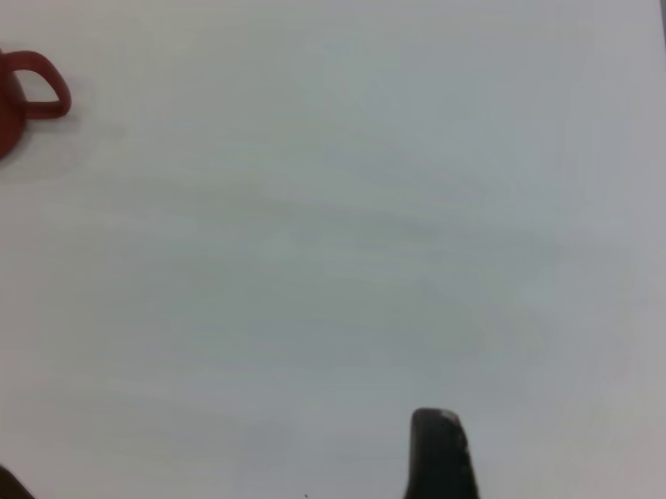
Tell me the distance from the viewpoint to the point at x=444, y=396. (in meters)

0.478m

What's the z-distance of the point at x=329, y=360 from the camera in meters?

0.486m

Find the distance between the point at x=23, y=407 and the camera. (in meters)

0.460m

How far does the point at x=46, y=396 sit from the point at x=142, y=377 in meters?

0.060m

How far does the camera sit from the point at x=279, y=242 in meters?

0.526m

